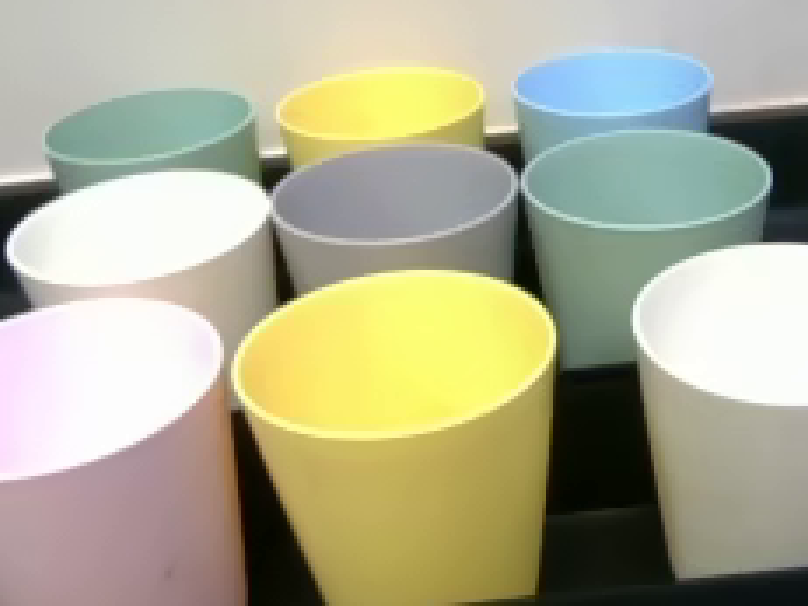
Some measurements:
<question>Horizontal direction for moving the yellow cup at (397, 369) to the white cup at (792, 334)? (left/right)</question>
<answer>right</answer>
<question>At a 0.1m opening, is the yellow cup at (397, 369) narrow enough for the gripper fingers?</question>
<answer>Yes.</answer>
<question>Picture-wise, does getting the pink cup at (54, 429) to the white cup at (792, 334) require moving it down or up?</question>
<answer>up</answer>
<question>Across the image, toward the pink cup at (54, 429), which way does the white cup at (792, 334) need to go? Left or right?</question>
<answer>left</answer>
